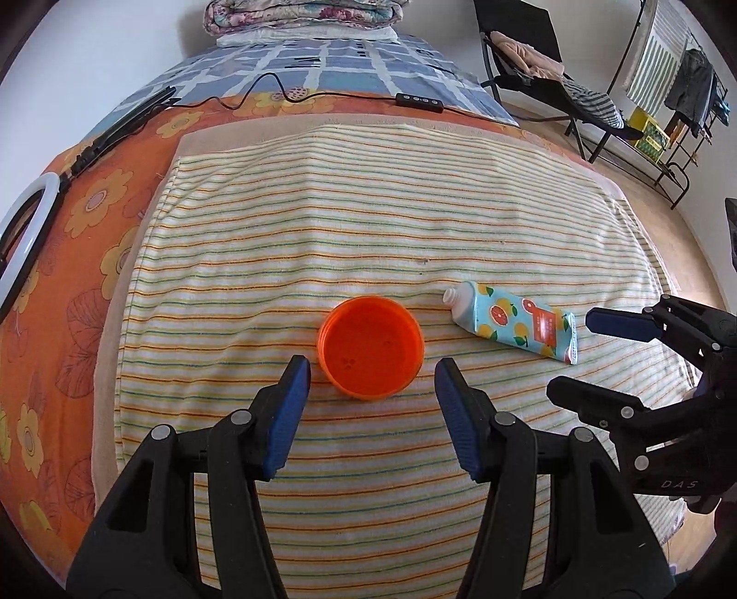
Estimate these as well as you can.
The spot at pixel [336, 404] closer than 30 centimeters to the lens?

Yes.

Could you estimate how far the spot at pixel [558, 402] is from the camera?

Looks like 11.6 centimeters.

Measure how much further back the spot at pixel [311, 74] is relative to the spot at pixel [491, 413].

It's 36.4 centimeters deeper.

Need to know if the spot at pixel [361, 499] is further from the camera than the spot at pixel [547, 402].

No.

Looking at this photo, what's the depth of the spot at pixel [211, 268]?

Approximately 15.4 centimeters.

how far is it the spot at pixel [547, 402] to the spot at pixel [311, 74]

My estimate is 63.1 centimeters.

